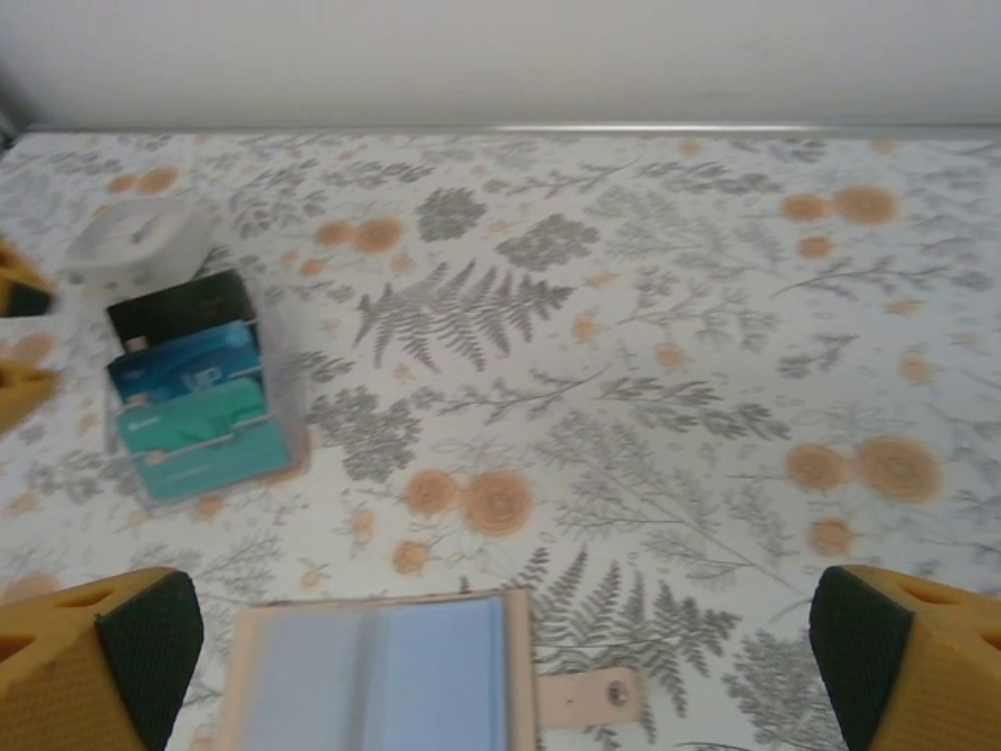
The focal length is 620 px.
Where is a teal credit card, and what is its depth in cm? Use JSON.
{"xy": [199, 441], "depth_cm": 37.2}
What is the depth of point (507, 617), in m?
0.32
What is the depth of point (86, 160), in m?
0.64
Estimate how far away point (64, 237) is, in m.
0.57
